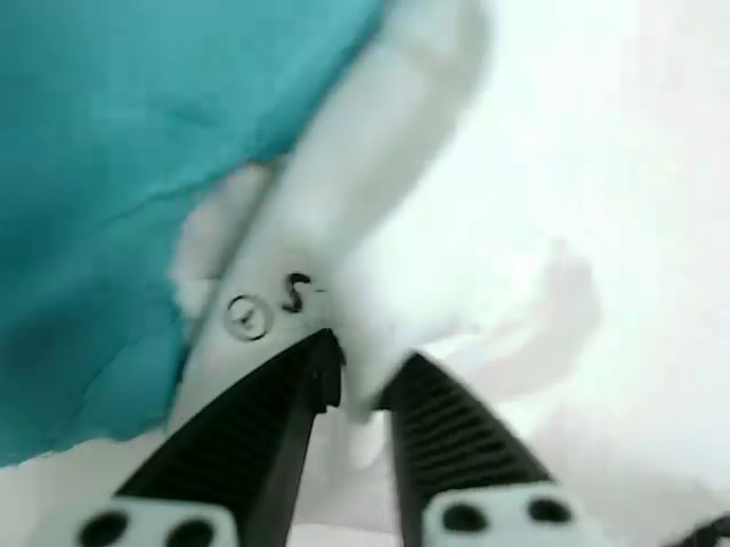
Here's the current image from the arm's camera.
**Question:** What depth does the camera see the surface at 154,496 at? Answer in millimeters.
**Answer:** Depth: 78 millimeters.

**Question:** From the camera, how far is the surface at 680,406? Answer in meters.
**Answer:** The depth is 0.180 meters.

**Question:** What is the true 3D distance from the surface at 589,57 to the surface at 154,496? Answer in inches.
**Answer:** approx 5.3 inches

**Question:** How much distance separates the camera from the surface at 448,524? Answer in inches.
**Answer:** I'd estimate 2.9 inches.

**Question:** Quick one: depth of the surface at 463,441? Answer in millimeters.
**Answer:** Approximately 93 millimeters.

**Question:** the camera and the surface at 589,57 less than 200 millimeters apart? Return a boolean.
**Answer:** True

